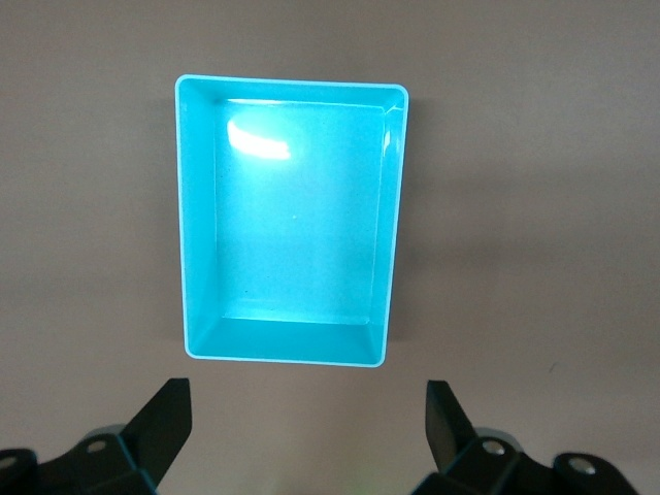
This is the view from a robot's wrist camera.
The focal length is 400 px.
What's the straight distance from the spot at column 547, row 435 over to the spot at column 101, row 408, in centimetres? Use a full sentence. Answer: Between the spot at column 547, row 435 and the spot at column 101, row 408, the distance is 70.2 centimetres.
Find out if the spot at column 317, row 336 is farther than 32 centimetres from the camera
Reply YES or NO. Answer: YES.
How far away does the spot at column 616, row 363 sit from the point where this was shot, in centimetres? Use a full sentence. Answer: The camera sees the spot at column 616, row 363 at a depth of 59.9 centimetres.
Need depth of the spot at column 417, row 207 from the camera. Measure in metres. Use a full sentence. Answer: Along the camera's viewing axis, the spot at column 417, row 207 is 0.541 metres out.
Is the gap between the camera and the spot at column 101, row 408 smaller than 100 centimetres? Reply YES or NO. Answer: YES.
